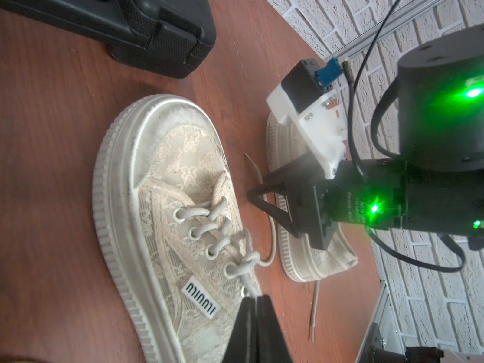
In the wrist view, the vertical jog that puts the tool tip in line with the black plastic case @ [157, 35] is 11.3 centimeters up.
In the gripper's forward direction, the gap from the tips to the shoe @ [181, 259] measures 3.0 centimeters.
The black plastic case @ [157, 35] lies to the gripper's left.
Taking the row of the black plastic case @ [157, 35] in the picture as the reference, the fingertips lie below it.
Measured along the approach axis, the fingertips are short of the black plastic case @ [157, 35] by 11.6 centimeters.
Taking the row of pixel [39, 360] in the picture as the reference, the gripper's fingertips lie above it.
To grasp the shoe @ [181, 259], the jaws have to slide left.
